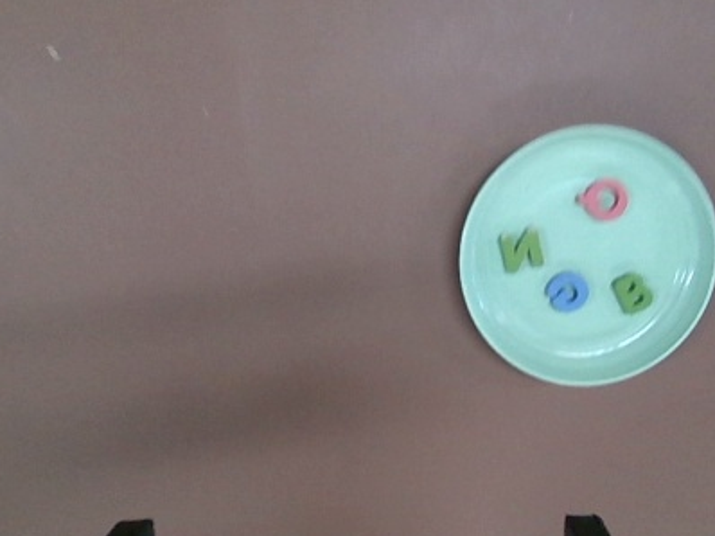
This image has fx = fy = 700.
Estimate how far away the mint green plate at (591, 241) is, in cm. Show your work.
Physical size ≈ 19.7 cm
Edge pixels: (590, 126), (590, 384)
Size in the image = 384 − 126 = 258 px
Distance from the camera = focal length × physical size ÷ size in the image = 700 × 19.7 ÷ 258 = 53.4 cm
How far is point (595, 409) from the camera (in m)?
0.571
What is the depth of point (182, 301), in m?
0.548
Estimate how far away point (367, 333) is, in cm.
55.6
